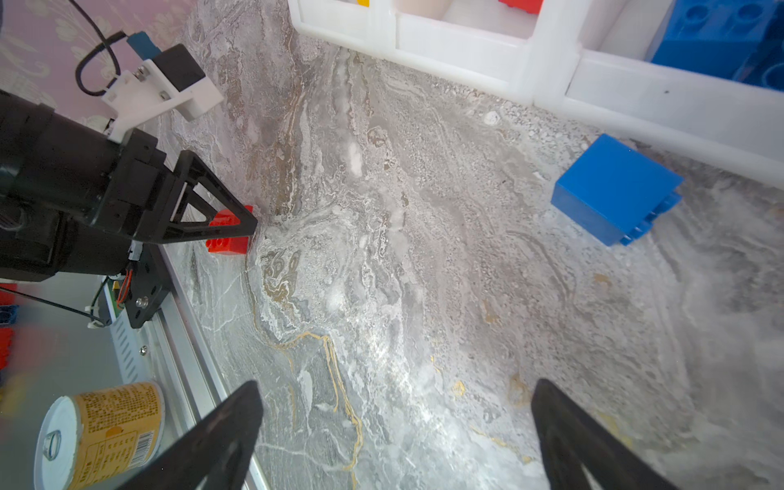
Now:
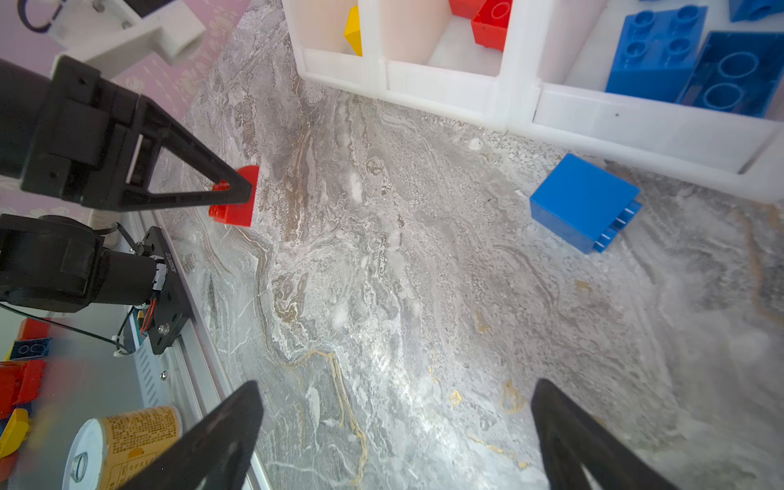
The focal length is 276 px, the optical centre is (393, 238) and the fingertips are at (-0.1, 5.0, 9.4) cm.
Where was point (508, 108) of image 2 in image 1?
[538, 78]
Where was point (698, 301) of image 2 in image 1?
[725, 302]
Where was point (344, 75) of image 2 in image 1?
[346, 29]
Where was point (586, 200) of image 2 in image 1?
[620, 188]
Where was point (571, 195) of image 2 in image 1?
[606, 182]
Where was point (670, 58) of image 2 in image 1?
[734, 27]
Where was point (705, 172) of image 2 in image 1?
[756, 163]
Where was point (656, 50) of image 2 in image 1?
[719, 17]
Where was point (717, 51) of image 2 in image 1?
[781, 25]
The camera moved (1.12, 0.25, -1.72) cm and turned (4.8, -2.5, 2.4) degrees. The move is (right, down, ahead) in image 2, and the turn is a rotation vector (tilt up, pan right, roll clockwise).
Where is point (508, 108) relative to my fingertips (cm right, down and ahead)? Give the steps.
Match in image 1: (538, 78)
Lens distortion: small
With the camera's turn undone = (538, 78) rotated by (-4.8, 2.5, -2.4) degrees = (541, 98)
Shift in x = 541 - 508 = 33 px
Pixels from centre = 541 - 393 = 148 px
Depth = (focal length * move right - pixels from centre * move ahead) / shift = (276 * 1.12 - 148 * (-1.72)) / 33 = (309.12 - (-254.56)) / 33 = 563.68 / 33 = 17.1 cm
Right of the camera: about 7.1 cm
Down from the camera: about -7.5 cm
Offset = (right, down, depth) - fingertips = (7.1, -7.5, 17.1) - (-0.1, 5.0, 9.4) = (7.2, -12.5, 7.7) cm
Between the fingers? no
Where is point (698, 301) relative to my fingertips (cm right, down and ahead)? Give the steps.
Match in image 1: (725, 302)
Lens distortion: small
With the camera's turn undone = (725, 302) rotated by (-4.8, 2.5, -2.4) degrees = (767, 316)
Shift in x = 767 - 698 = 69 px
Pixels from centre = 767 - 393 = 374 px
Depth = (focal length * move right - pixels from centre * move ahead) / shift = (276 * 1.12 - 374 * (-1.72)) / 69 = (309.12 - (-643.28)) / 69 = 952.4 / 69 = 13.8 cm
Right of the camera: about 15.3 cm
Down from the camera: about 3.0 cm
Offset = (right, down, depth) - fingertips = (15.3, 3.0, 13.8) - (-0.1, 5.0, 9.4) = (15.4, -2.0, 4.4) cm
Between the fingers? no
